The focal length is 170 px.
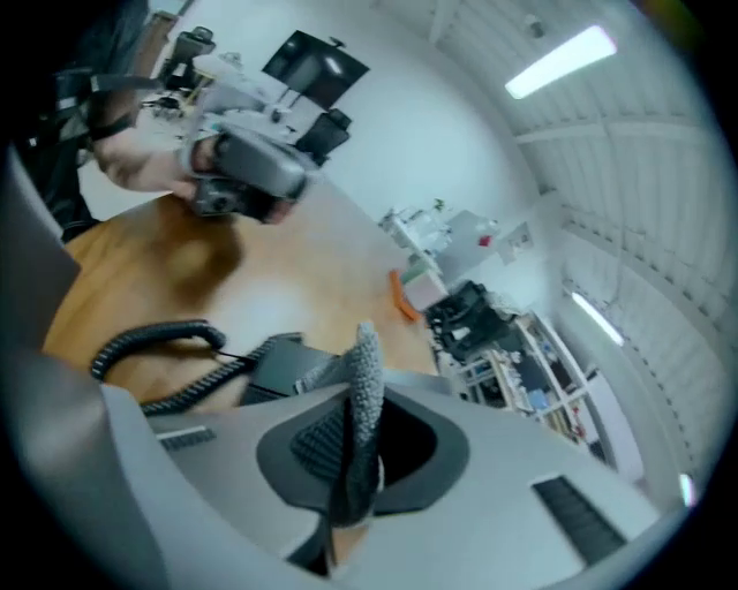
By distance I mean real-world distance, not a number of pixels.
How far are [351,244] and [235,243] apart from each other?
28.7cm

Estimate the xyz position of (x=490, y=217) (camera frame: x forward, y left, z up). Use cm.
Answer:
(205.1, -173.6, 109.2)

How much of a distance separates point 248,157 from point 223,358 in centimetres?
15.4

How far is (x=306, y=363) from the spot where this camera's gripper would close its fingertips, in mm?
46

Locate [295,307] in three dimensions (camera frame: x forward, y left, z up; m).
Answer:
(0.205, 0.089, -0.016)

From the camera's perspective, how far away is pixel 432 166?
1.859m

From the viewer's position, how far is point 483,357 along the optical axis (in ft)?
7.599

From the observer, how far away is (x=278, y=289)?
0.198 metres

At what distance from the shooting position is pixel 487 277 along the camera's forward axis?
2526 mm

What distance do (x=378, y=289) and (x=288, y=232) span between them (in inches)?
9.09

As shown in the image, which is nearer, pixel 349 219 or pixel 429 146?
pixel 349 219

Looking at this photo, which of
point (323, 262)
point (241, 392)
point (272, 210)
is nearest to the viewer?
point (241, 392)

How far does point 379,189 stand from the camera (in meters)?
2.126

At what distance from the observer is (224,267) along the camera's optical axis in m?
0.155

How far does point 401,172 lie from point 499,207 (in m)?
1.463

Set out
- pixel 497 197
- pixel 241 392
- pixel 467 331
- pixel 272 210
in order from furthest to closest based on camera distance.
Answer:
pixel 497 197
pixel 467 331
pixel 272 210
pixel 241 392

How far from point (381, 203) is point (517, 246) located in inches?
86.12

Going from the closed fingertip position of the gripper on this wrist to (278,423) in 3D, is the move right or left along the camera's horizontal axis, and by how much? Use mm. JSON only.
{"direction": "left", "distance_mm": 29}

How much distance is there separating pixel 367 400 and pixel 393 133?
2637mm

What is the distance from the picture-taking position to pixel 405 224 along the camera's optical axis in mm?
1680

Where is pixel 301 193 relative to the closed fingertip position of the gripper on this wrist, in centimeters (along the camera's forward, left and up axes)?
(0.1, 4.0, 12.4)

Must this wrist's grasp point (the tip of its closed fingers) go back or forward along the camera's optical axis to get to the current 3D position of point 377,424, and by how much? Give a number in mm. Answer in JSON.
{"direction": "back", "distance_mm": 28}

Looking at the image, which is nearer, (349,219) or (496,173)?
(349,219)

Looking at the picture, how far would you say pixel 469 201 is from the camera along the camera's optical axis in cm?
200.5

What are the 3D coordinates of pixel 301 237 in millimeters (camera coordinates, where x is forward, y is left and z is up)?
(288, 118, 99)

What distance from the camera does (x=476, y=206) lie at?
79.76 inches
